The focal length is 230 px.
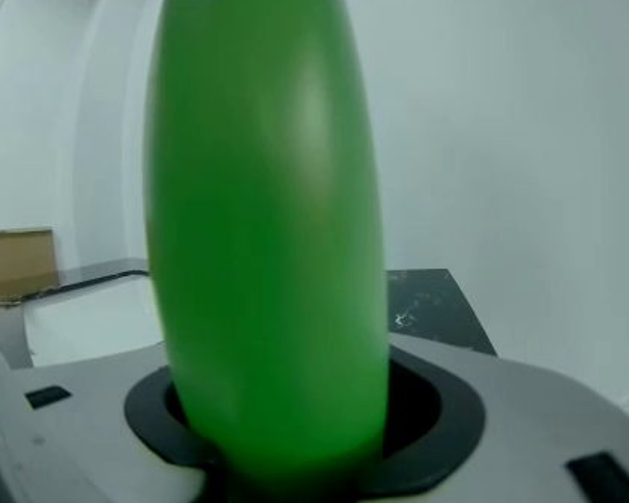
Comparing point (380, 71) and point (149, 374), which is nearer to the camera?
point (149, 374)

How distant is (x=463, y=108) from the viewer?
29.5cm

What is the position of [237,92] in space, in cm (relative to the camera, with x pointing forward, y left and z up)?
(3.5, 1.4, 3.0)

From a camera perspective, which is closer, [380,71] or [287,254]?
[287,254]

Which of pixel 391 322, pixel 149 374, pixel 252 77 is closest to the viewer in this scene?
pixel 252 77

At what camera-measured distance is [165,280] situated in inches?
1.81

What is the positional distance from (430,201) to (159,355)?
0.392m

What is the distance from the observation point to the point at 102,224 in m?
0.638

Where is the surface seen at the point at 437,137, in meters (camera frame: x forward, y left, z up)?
(0.323, -0.209, 0.185)

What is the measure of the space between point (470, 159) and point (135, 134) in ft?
3.247

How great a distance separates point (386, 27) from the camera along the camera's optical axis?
0.987 ft

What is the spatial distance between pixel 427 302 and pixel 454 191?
204 mm

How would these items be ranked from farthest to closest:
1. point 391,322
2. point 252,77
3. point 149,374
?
point 391,322, point 149,374, point 252,77

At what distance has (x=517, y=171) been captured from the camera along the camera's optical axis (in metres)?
0.285

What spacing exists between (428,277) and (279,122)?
0.347m

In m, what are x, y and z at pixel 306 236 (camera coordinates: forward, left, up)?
(0.041, 0.001, 0.003)

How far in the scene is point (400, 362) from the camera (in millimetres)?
73

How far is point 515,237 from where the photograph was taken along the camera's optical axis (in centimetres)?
30.6

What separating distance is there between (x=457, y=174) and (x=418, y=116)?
0.393 ft

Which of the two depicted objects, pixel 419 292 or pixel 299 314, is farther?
pixel 419 292

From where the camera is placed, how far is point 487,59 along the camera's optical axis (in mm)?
254

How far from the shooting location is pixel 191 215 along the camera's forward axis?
0.129ft
